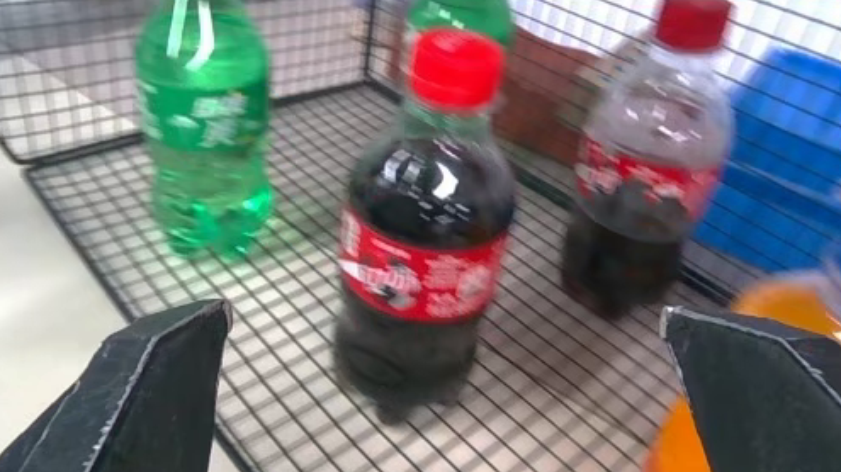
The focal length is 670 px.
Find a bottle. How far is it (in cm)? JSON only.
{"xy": [203, 55], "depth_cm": 30.4}
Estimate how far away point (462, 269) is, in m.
0.258
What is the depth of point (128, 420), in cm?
6.6
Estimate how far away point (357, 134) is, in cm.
48.5
